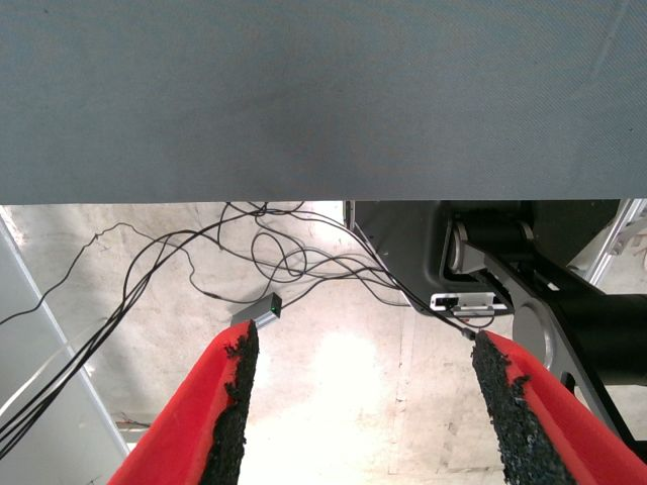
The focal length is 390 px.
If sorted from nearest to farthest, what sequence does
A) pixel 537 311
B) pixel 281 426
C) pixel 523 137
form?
pixel 523 137 → pixel 537 311 → pixel 281 426

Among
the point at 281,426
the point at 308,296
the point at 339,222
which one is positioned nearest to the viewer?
the point at 339,222

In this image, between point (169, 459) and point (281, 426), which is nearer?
point (169, 459)

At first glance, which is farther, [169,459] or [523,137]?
[523,137]

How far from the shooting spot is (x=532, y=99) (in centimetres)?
20.2

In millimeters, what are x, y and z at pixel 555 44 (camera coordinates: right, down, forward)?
(109, -97, 188)

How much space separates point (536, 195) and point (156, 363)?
1717 mm

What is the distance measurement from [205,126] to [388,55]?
10.0 cm

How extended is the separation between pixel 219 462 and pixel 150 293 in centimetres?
149.7

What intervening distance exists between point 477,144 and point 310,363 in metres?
1.535

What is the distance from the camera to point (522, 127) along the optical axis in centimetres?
21.0

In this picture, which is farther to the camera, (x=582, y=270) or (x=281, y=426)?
(x=281, y=426)

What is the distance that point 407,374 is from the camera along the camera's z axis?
168.8cm

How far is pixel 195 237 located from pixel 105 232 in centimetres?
29.0

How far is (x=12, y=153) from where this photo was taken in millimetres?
213

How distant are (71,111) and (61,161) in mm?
31

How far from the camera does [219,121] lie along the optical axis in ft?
0.673

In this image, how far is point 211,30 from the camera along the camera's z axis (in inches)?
7.16

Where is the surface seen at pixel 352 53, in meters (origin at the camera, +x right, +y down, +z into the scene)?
(0.011, -0.093, 0.188)

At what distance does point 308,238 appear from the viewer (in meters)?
1.290

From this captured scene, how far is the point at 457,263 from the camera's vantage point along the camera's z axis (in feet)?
2.921

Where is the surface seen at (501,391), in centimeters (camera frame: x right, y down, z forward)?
(3.6, 3.0, 8.2)

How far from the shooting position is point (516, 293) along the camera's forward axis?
2.135ft
